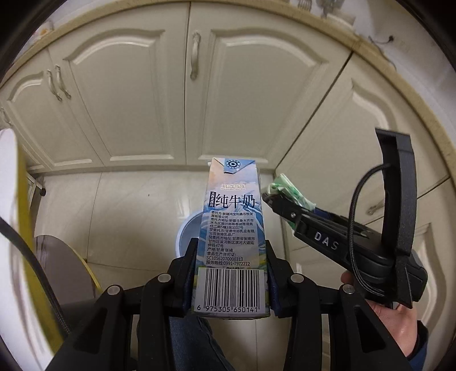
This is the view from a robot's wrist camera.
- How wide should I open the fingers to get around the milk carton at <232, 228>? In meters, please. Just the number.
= 0.039
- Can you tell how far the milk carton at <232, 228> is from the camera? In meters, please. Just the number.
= 0.108
